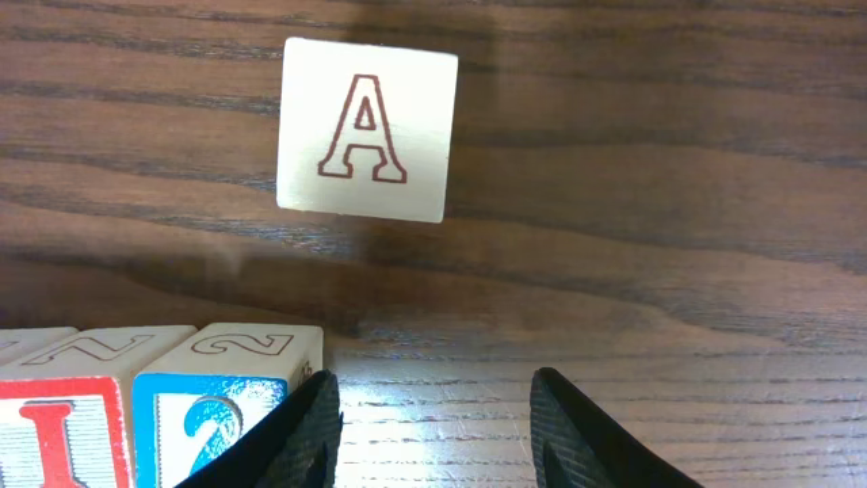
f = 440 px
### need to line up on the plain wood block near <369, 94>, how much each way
Move 0.010 m left and 0.063 m up.

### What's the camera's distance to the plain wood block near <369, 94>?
The plain wood block near <369, 94> sits about 0.075 m away.

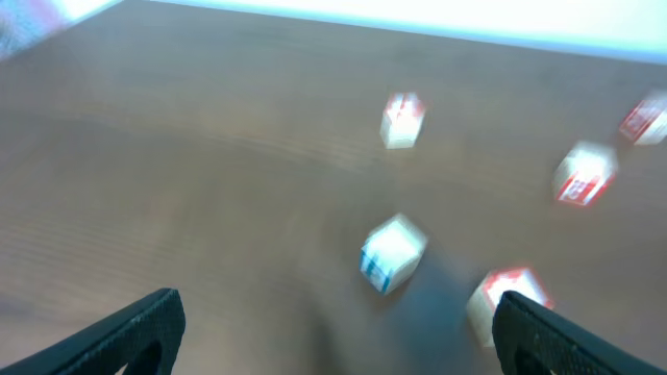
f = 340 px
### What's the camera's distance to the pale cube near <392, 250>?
The pale cube near <392, 250> sits about 0.232 m away.

